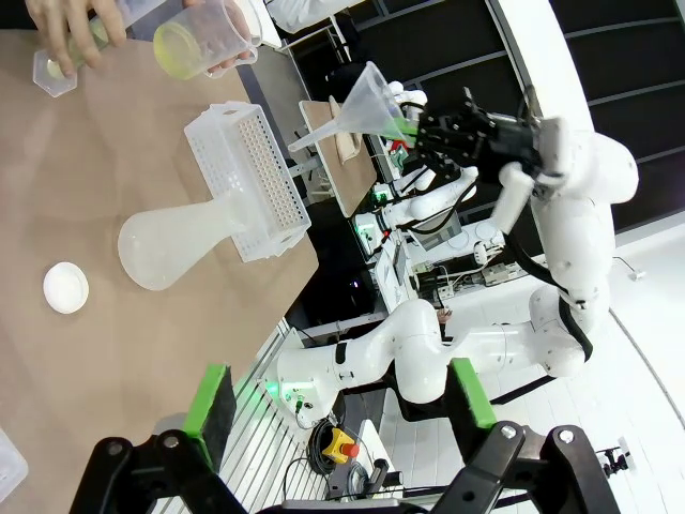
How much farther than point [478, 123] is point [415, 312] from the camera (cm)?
44.3 cm
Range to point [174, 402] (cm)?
43.9 cm
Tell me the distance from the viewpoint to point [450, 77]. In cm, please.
422.5 cm
